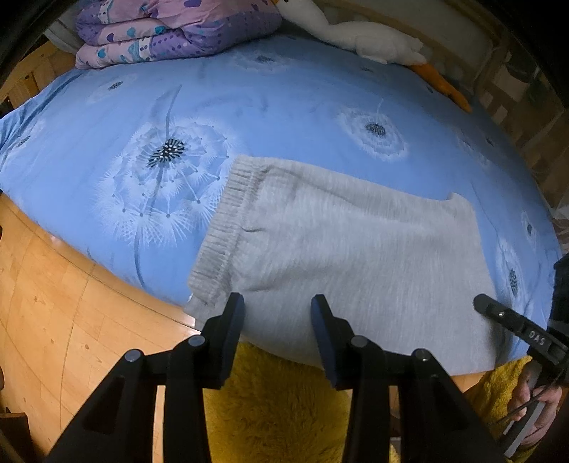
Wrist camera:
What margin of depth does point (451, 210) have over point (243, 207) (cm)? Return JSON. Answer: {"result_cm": 5.1}
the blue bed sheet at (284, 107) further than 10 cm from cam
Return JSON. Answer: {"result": true}
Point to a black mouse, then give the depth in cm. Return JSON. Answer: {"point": null, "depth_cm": null}
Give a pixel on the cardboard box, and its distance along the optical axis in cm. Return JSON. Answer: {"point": null, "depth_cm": null}
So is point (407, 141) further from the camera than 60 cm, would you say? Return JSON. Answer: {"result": false}
